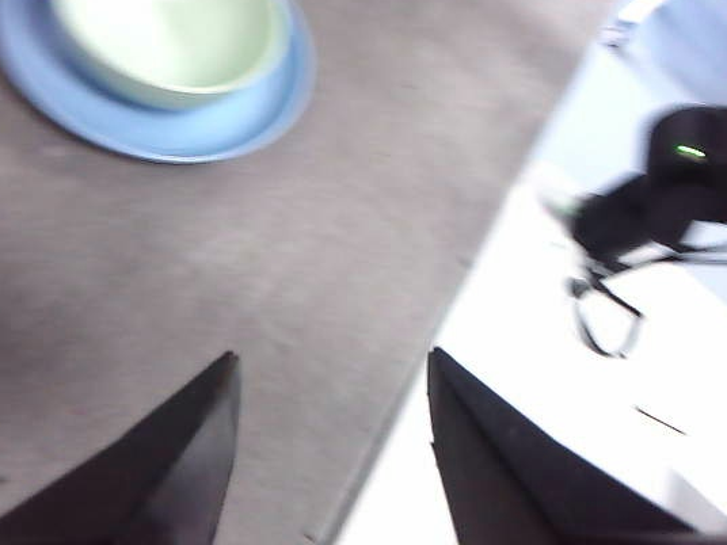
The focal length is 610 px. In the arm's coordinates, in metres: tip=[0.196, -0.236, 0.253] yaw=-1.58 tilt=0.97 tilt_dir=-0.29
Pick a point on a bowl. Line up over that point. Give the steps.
Bowl: pixel (170, 12)
Where the gripper would land: (164, 511)
Offset right in the picture ≈ -0.045 m
Offset up in the picture ≈ 0.317 m
Picture right, in the arm's axes = (cos(yaw), sin(yaw)) = (cos(-1.58), sin(-1.58)) = (-0.009, -1.000)
Picture up, in the arm's axes = (-sin(yaw), cos(yaw)) = (1.000, -0.009)
Move = offset right · picture right + offset up · picture up = -0.045 · (-0.009, -1.000) + 0.317 · (1.000, -0.009) = (0.317, 0.042) m
New position = tip + move = (0.196, -0.236) + (0.317, 0.042) = (0.513, -0.194) m
Length of the move = √(0.317² + 0.042²) = 0.320 m
Lined up before the move (within 0.02 m)? 0.320 ≥ 0.02, so no
